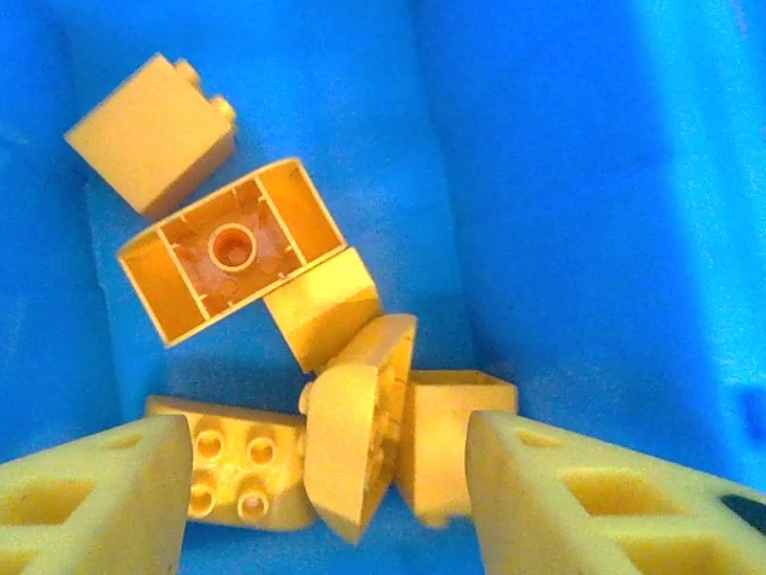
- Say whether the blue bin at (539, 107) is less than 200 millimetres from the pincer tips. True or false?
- true
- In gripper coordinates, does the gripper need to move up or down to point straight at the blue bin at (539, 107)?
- up
